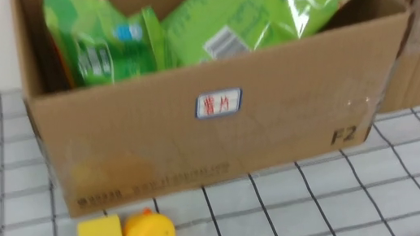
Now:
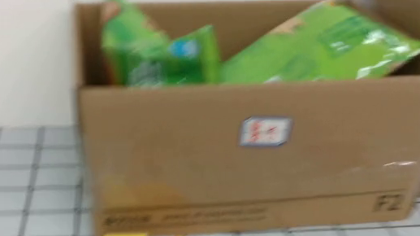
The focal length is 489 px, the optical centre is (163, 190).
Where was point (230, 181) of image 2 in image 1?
[189, 149]
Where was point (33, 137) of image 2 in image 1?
out of view
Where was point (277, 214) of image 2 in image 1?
[240, 165]
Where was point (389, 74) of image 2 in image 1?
[338, 2]
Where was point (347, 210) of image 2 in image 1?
[306, 148]
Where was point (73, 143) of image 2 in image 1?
hidden
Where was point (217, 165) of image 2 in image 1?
[173, 139]
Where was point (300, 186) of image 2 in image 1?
[257, 139]
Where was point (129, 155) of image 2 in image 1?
[86, 147]
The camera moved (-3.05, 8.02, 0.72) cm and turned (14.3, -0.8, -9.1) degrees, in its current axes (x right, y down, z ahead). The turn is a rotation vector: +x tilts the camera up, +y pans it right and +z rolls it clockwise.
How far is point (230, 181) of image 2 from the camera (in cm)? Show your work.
In image 1: (189, 149)
Lens distortion: small
Corrected for the turn = (189, 149) rotated by (-14.3, 0.8, 9.1) degrees = (193, 277)
Disparity in y = 277 - 181 = 96 px
Pixels from centre = 277 - 190 = 87 px
Depth = (focal length · move down - pixels from centre · move ahead) / disparity = (489 · 8.02 - 87 · 0.72) / 96 = (3921.78 - 62.64) / 96 = 3859.14 / 96 = 40.2 cm
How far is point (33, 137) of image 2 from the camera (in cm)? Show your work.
In image 1: out of view, so can't triangulate
Estimated depth ≈ 57.6 cm
